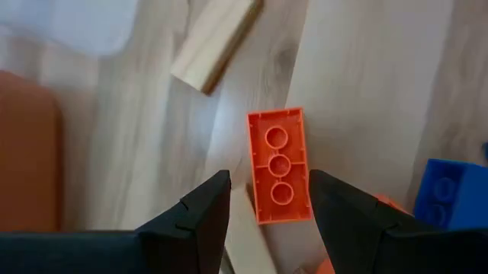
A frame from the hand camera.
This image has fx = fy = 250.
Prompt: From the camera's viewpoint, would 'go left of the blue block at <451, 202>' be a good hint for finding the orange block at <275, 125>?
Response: Yes.

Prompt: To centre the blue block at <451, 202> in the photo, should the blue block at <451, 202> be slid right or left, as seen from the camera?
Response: Left.

